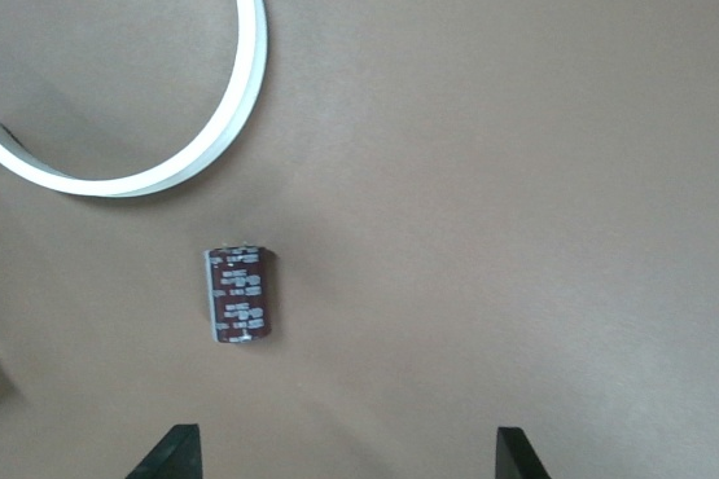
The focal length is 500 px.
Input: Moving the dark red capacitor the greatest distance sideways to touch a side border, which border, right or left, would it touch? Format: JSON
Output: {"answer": "right"}
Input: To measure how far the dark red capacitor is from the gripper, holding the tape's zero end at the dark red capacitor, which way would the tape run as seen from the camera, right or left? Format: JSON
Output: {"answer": "right"}
